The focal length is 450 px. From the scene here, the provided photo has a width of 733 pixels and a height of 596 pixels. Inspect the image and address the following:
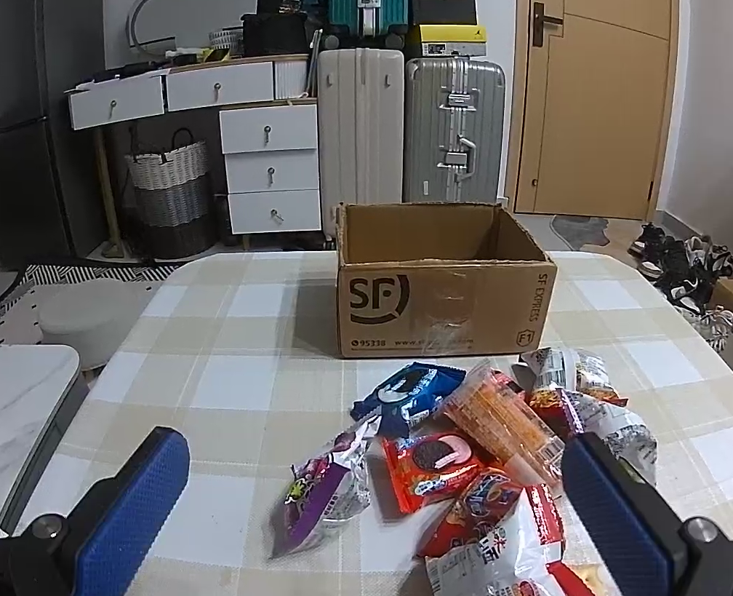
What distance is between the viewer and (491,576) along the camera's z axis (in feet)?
0.585

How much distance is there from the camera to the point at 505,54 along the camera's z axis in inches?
83.21

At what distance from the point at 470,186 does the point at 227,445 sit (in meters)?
1.630

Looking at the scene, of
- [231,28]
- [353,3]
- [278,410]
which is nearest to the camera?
[278,410]

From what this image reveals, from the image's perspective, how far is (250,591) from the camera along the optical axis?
9.02 inches

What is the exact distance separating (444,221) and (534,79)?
2.157 m

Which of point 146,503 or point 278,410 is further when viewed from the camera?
point 278,410

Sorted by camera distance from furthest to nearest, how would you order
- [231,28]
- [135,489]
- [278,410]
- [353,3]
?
[231,28] > [353,3] > [278,410] > [135,489]

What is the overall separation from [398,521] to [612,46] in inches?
112.43

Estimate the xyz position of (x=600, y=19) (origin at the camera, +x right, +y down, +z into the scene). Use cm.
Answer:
(136.6, -165.7, 199.0)

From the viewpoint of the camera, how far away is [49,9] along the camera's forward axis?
4.378ft

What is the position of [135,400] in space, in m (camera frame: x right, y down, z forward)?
(-0.222, 0.097, 0.379)

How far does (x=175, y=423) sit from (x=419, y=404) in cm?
21.3

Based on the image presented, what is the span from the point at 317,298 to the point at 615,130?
2.654 meters

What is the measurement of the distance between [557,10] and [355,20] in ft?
4.312

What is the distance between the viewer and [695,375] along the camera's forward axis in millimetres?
399

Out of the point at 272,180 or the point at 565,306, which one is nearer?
the point at 565,306

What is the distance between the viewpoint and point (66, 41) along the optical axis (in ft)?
5.012

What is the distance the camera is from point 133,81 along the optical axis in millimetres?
1559

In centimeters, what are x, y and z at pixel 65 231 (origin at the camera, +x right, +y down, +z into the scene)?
(-151.4, -33.7, 185.8)

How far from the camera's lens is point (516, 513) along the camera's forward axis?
7.73 inches

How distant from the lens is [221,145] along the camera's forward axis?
185.6 cm

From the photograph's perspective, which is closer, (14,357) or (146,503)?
(146,503)
